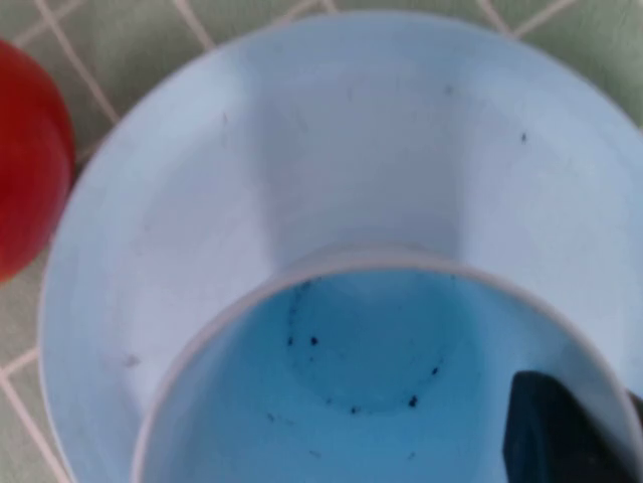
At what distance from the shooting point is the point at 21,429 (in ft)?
0.775

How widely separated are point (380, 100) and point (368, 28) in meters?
0.025

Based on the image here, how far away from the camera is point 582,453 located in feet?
0.273

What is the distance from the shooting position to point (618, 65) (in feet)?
0.725

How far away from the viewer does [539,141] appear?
0.705 feet

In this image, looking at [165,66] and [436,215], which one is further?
[165,66]

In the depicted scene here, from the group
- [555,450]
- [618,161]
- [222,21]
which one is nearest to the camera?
[555,450]

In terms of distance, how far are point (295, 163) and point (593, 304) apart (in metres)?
0.116

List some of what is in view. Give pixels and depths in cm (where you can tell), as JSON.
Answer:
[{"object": "cup", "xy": [351, 373]}, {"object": "plate", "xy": [301, 152], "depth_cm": 22.4}]

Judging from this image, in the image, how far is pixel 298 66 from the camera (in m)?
0.216

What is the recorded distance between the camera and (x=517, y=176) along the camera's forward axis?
0.216m

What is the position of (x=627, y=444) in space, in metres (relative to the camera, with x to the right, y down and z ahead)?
(0.046, 0.029, 0.090)

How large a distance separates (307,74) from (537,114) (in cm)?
8.1

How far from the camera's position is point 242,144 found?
223mm

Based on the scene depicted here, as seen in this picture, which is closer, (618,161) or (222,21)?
(618,161)

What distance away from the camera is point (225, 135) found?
0.730 feet

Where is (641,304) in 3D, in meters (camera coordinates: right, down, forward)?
(0.111, 0.019, 0.207)

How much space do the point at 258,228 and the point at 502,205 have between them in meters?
0.088
